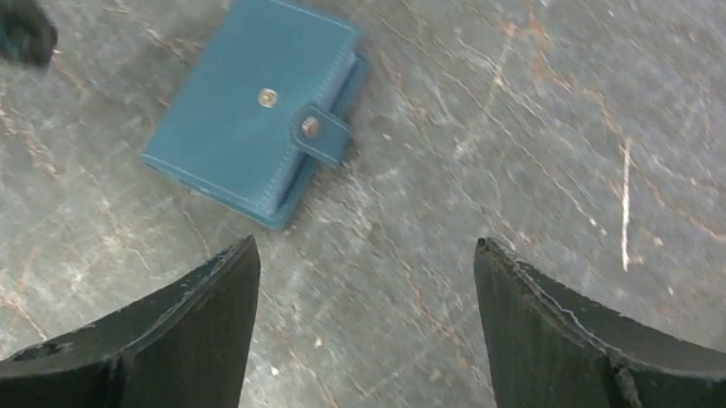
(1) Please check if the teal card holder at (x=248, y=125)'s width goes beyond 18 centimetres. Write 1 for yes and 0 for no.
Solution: 0
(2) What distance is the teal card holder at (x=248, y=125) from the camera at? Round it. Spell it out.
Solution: Twenty-six centimetres
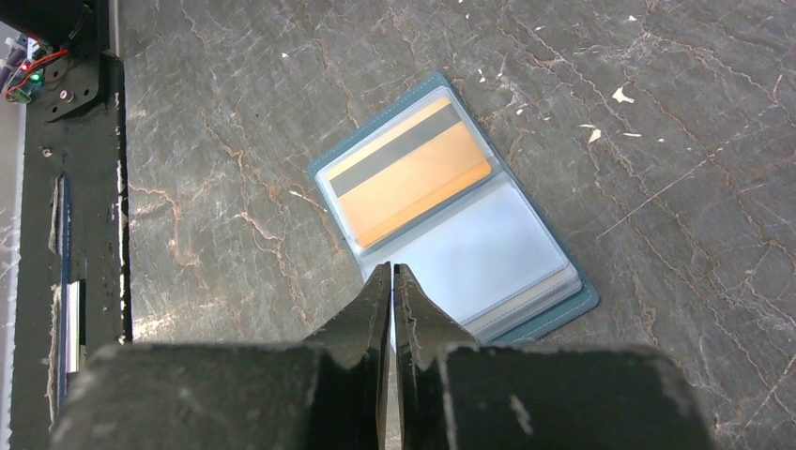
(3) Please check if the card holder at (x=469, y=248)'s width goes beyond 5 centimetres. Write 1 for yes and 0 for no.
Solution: 1
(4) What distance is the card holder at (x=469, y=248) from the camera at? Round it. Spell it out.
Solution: Twenty-one centimetres
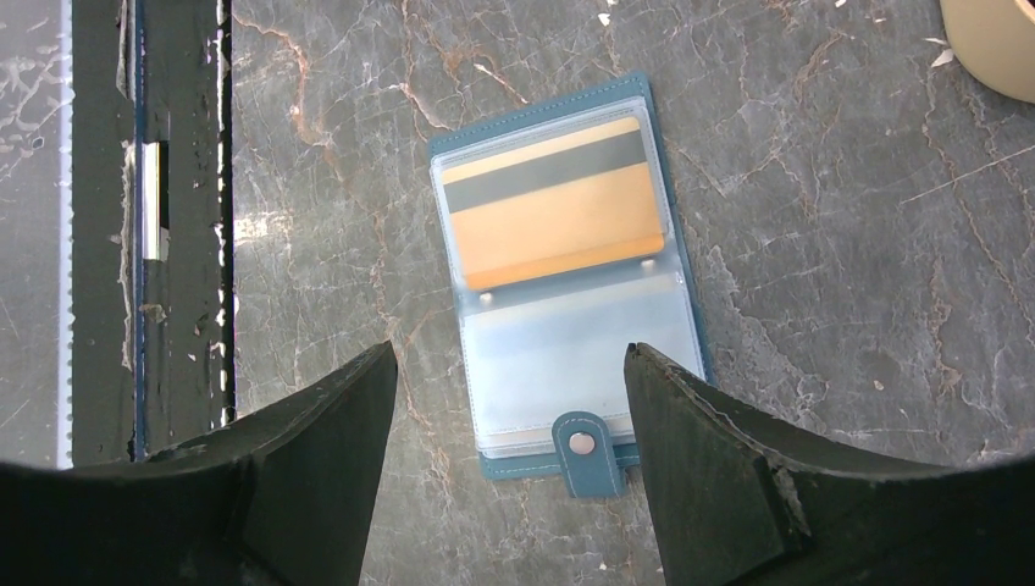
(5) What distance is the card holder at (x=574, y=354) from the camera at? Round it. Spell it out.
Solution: Twenty-one centimetres
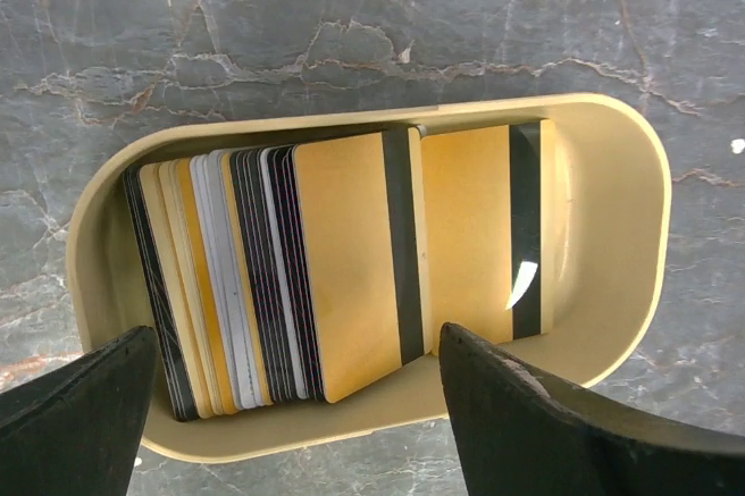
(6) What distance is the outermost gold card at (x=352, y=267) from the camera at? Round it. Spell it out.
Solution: Sixteen centimetres
